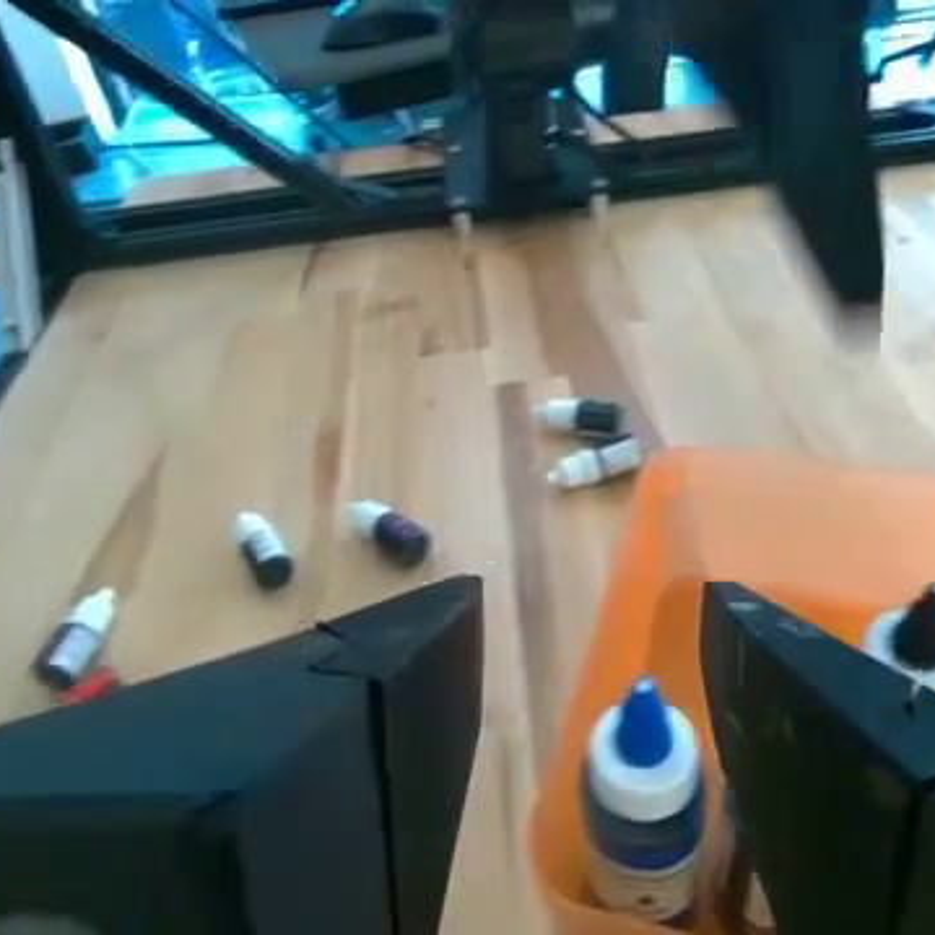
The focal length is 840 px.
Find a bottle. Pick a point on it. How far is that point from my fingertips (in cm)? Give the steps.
Where the fingertips would meet: pixel (606, 613), depth ≈ 10.9 cm
Bottle: pixel (642, 770), depth ≈ 20.3 cm
Ahead = object depth − fingertip depth = 20.3 − 10.9 = 9.4 cm
Right of the fingertips ≈ 1.8 cm
Down from the fingertips ≈ 5.4 cm
Total distance = √(ahead² + right² + down²) = √(9.4² + 1.8² + 5.4²) = 11.0 cm
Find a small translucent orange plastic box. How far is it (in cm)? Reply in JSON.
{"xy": [827, 533], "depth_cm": 33.4}
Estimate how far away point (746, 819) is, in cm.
9.0
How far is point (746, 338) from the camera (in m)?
0.500
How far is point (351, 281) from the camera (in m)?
0.596
